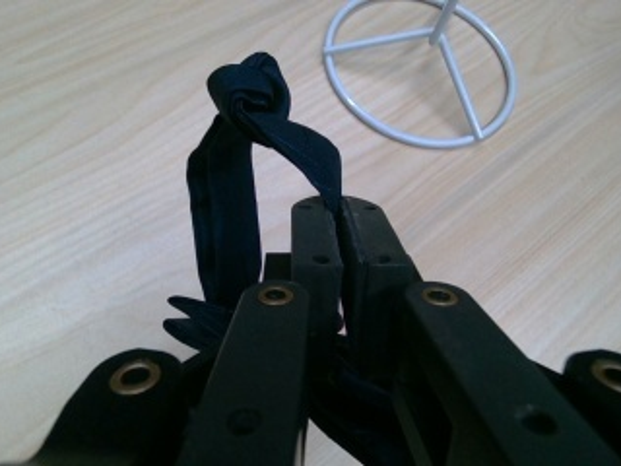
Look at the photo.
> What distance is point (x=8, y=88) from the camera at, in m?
0.239m
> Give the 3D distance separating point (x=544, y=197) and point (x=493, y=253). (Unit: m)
0.058m
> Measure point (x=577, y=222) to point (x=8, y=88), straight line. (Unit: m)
0.356m
